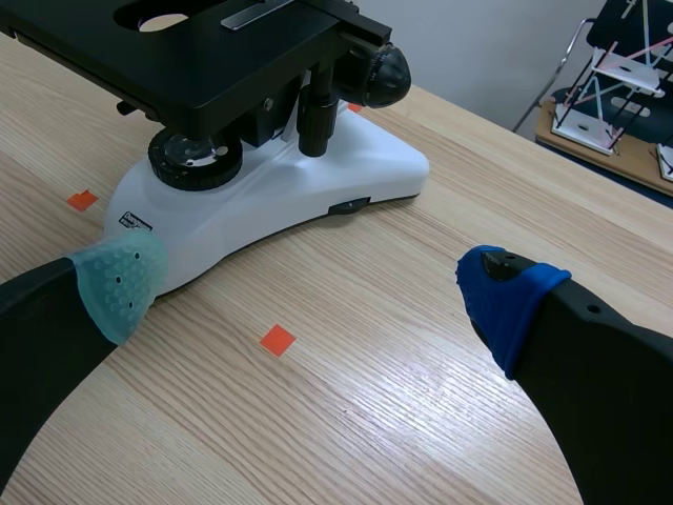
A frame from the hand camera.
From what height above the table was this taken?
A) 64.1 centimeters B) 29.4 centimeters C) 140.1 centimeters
B
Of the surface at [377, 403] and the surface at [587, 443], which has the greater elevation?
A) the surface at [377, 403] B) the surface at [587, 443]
B
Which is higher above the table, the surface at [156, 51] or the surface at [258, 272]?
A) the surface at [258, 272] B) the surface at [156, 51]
B
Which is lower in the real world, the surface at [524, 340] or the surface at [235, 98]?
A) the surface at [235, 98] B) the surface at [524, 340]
A
